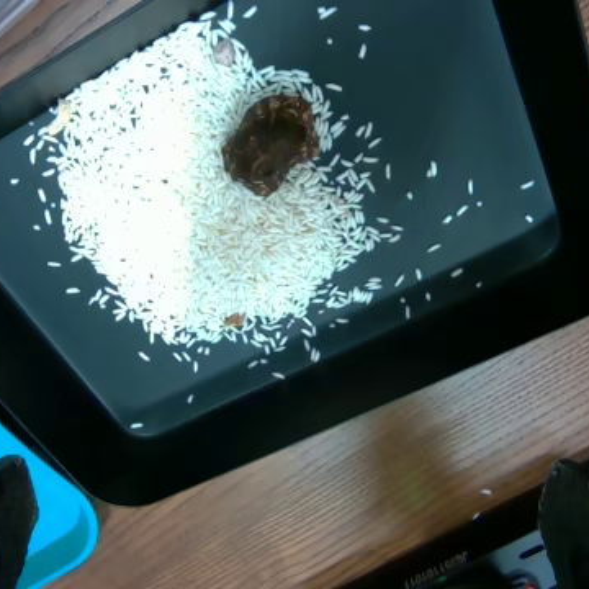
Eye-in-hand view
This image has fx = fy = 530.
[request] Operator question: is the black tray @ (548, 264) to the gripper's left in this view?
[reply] no
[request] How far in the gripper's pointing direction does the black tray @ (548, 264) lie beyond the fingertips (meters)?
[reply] 0.167 meters
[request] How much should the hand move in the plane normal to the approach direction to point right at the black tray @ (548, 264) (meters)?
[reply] right by 0.126 meters, down by 0.022 meters
